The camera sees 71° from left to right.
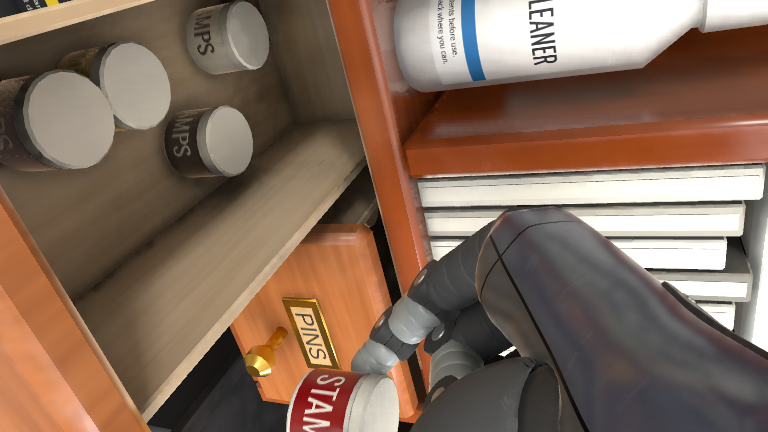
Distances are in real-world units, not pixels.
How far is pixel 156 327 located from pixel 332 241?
0.297 feet

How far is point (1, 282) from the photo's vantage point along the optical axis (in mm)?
104

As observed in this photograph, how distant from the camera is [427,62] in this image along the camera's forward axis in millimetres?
227

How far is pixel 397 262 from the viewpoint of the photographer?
0.873 feet

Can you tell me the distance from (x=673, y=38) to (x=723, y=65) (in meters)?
0.04

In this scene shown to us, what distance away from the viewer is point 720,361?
7.7 centimetres

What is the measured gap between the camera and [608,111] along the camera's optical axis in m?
0.21

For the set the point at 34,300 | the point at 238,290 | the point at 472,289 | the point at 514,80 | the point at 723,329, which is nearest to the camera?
the point at 723,329

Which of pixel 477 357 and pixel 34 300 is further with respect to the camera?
pixel 477 357

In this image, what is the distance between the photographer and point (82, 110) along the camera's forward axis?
0.615 ft

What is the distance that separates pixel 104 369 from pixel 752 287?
0.24 meters

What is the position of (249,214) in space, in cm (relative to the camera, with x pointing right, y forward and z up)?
(-6.2, 25.0, 0.1)

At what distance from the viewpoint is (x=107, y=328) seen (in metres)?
0.19

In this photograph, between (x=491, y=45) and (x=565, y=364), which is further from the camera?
(x=491, y=45)

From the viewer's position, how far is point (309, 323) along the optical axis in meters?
0.28

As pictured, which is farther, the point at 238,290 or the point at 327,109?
the point at 327,109

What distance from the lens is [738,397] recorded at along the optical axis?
0.230 feet

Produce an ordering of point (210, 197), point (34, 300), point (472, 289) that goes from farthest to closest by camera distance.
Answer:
point (210, 197), point (472, 289), point (34, 300)

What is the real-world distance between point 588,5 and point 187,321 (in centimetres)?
18.0

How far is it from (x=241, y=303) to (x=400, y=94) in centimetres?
11.1

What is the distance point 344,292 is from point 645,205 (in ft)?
0.46

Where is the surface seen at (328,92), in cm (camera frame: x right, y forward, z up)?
(-3.5, 34.2, 7.8)

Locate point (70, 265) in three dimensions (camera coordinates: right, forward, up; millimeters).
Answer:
(-123, 213, -19)
